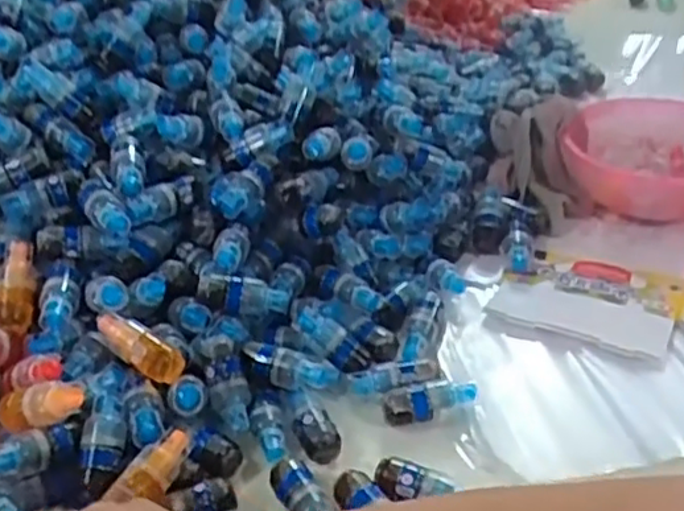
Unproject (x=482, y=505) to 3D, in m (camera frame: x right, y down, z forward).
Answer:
(0.067, 0.119, 0.356)

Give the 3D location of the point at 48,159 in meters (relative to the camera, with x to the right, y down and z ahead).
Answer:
(-0.286, -0.094, 0.729)

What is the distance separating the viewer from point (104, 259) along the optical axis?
0.684m

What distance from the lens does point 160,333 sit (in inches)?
25.60

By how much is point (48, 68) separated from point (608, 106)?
2.143ft

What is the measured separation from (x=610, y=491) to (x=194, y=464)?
32.7cm

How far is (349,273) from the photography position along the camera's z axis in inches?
28.66

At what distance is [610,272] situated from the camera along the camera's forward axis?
0.769 meters

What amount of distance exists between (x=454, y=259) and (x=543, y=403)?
0.190 m

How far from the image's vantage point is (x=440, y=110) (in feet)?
2.973

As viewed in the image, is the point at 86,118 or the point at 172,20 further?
the point at 172,20

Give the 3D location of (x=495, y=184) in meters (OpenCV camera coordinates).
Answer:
(0.179, -0.083, 0.874)

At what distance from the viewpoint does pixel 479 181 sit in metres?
0.880

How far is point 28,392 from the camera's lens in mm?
552

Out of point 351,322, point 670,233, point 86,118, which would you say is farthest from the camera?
point 670,233

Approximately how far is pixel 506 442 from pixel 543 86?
0.776 metres

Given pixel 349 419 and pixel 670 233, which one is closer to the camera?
pixel 349 419

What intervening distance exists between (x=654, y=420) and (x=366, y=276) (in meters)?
0.284

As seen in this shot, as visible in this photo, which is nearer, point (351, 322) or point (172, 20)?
point (351, 322)

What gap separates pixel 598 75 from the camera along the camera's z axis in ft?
4.074

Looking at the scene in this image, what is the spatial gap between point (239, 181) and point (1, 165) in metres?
0.223

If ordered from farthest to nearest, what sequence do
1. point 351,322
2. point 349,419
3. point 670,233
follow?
point 670,233 > point 351,322 > point 349,419

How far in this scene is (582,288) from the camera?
2.439 feet
